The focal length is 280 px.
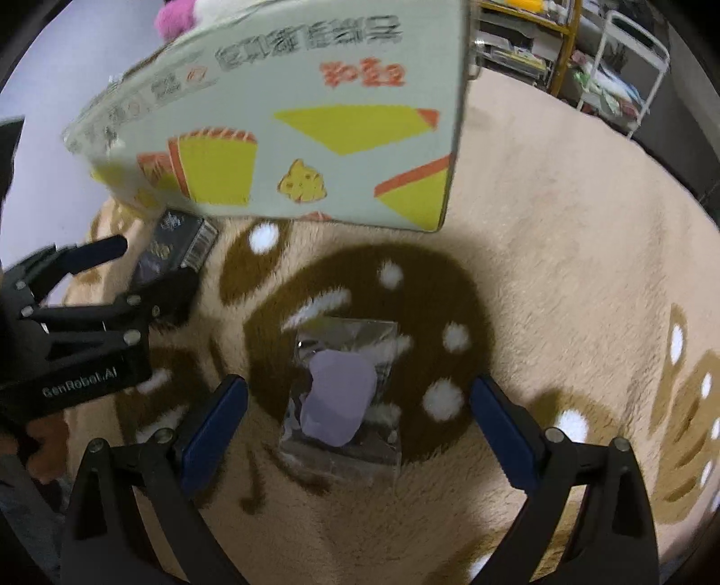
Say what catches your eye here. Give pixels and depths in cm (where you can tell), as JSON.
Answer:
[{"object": "box wall", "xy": [293, 126], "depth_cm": 8.3}, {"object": "white cart", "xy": [630, 59]}]

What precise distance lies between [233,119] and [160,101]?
0.035 metres

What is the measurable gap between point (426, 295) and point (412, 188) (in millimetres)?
49

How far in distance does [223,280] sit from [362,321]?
0.080m

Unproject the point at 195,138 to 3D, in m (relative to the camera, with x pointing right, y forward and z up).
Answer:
(-0.070, 0.089, 0.069)

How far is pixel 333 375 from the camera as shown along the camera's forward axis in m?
0.114

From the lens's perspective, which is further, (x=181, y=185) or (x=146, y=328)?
(x=181, y=185)

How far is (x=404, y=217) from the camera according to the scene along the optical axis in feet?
0.404

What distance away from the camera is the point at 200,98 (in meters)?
0.069

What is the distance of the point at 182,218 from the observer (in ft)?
0.435

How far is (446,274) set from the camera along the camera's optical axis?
12.7 cm

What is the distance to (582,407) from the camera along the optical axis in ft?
0.321

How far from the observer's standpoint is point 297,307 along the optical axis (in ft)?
0.435

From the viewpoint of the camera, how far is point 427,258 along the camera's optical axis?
0.131 meters

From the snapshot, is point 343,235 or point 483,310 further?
point 343,235

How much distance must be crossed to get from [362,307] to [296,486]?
0.094 metres

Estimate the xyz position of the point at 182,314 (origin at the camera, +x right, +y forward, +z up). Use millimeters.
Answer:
(-103, 138, -9)

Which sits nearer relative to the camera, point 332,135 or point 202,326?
point 332,135
